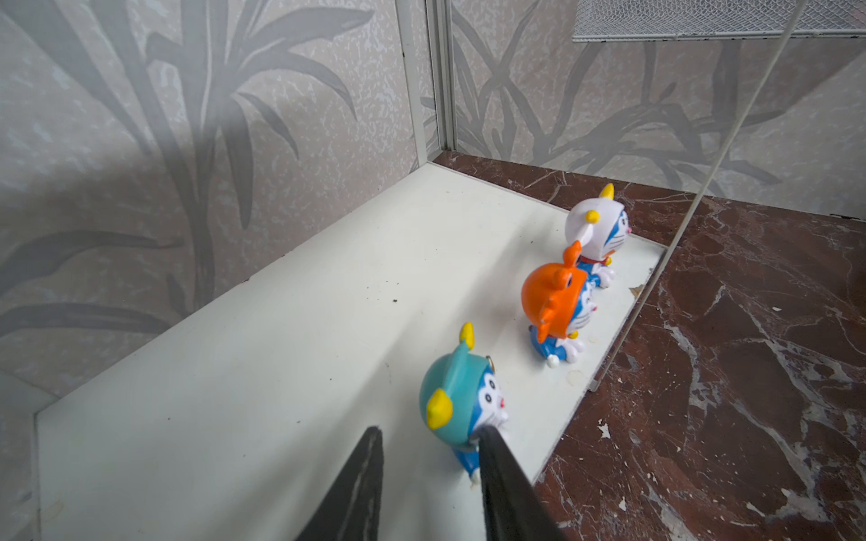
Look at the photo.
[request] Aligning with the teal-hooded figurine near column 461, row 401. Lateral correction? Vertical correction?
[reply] 0.4 in right, 0.5 in up
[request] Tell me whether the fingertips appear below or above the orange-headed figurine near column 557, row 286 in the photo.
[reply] below
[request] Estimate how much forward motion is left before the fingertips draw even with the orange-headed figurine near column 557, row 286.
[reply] ~1.4 in
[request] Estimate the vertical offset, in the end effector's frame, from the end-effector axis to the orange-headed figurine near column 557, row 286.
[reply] 1.2 in up
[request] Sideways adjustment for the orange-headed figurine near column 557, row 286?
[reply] 1.9 in right
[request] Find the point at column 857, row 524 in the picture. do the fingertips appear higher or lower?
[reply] higher
